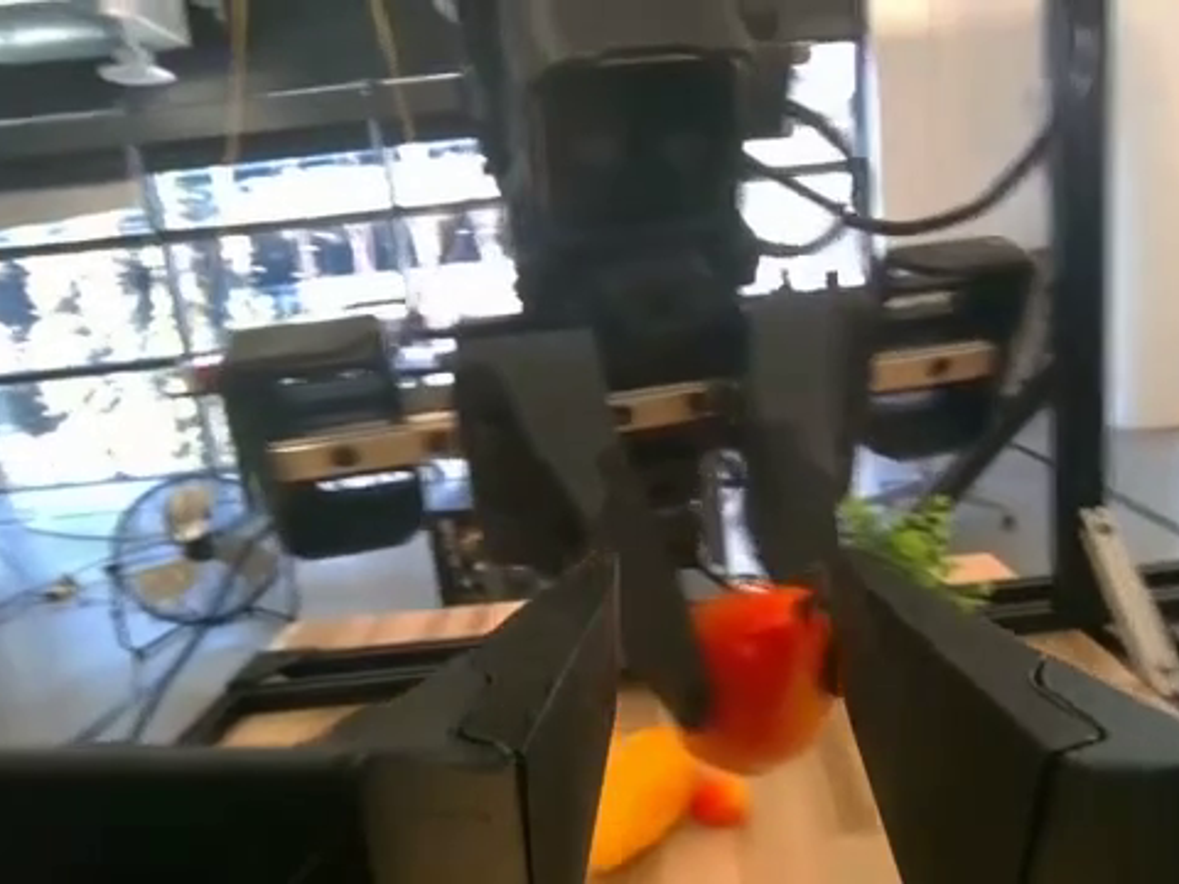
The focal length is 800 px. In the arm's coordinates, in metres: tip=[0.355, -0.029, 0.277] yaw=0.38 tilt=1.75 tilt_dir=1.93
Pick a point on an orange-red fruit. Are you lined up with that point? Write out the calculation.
Orange-red fruit: at (762, 629)
Going straight down, the gripper lands at: (747, 673)
Error right in the picture ≈ 0.003 m
Error up in the picture ≈ 0.004 m
Picture right, in the arm's axes = (cos(yaw), sin(yaw)) = (cos(0.38), sin(0.38)) = (0.929, 0.371)
Picture up, in the arm's axes = (-sin(yaw), cos(yaw)) = (-0.371, 0.929)
Move = error right × picture right + error up × picture up = 0.003 × (0.929, 0.371) + 0.004 × (-0.371, 0.929) = (0.001, 0.005) m
Target = tip + move = (0.355, -0.029) + (0.001, 0.005) = (0.356, -0.024) m
Length of the move = √(0.001² + 0.005²) = 0.005 m
Lined up (within 0.02 m)? 0.005 < 0.02, so yes
